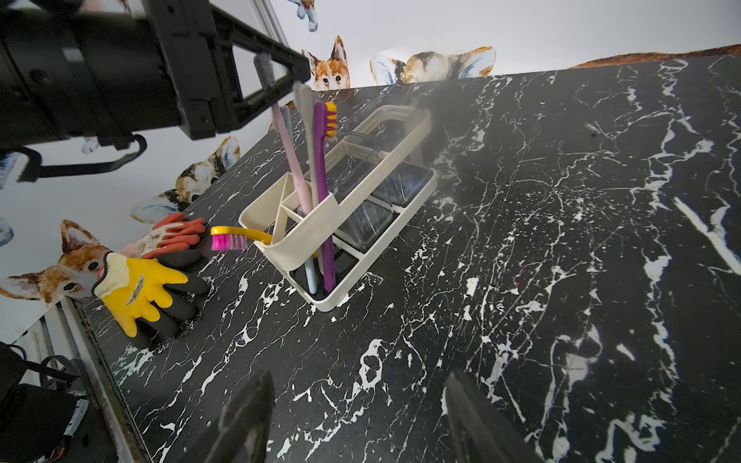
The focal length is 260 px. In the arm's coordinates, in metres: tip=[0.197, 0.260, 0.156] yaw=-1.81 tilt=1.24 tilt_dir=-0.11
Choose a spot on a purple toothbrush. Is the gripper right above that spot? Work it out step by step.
Purple toothbrush: at (320, 179)
Where the gripper would land: (425, 442)
Error right in the image ≈ -0.042 m
Error up in the image ≈ 0.154 m
Image right, in the arm's axes = (cos(yaw), sin(yaw)) = (cos(-1.81), sin(-1.81)) = (-0.237, -0.972)
Image up, in the arm's axes = (-sin(yaw), cos(yaw)) = (0.972, -0.237)
Move = error right · image right + error up · image up = -0.042 · (-0.237, -0.972) + 0.154 · (0.972, -0.237) = (0.160, 0.004) m
Target = tip + move = (0.197, 0.260) + (0.160, 0.004) = (0.357, 0.264) m
Length of the move = √(0.160² + 0.004²) = 0.160 m
Lined up (within 0.02 m)? 0.160 ≥ 0.02, so no
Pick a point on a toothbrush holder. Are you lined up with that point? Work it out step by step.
Toothbrush holder: at (304, 236)
Where the gripper would land: (425, 442)
Error right in the image ≈ -0.068 m
Error up in the image ≈ 0.127 m
Image right, in the arm's axes = (cos(yaw), sin(yaw)) = (cos(-1.81), sin(-1.81)) = (-0.237, -0.972)
Image up, in the arm's axes = (-sin(yaw), cos(yaw)) = (0.972, -0.237)
Move = error right · image right + error up · image up = -0.068 · (-0.237, -0.972) + 0.127 · (0.972, -0.237) = (0.140, 0.036) m
Target = tip + move = (0.197, 0.260) + (0.140, 0.036) = (0.337, 0.296) m
Length of the move = √(0.140² + 0.036²) = 0.145 m
Lined up (within 0.02 m)? 0.145 ≥ 0.02, so no
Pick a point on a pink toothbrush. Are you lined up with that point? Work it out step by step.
Pink toothbrush: at (290, 152)
Where the gripper would land: (425, 442)
Error right in the image ≈ -0.059 m
Error up in the image ≈ 0.166 m
Image right, in the arm's axes = (cos(yaw), sin(yaw)) = (cos(-1.81), sin(-1.81)) = (-0.237, -0.972)
Image up, in the arm's axes = (-sin(yaw), cos(yaw)) = (0.972, -0.237)
Move = error right · image right + error up · image up = -0.059 · (-0.237, -0.972) + 0.166 · (0.972, -0.237) = (0.175, 0.018) m
Target = tip + move = (0.197, 0.260) + (0.175, 0.018) = (0.372, 0.278) m
Length of the move = √(0.175² + 0.018²) = 0.176 m
Lined up (within 0.02 m)? 0.176 ≥ 0.02, so no
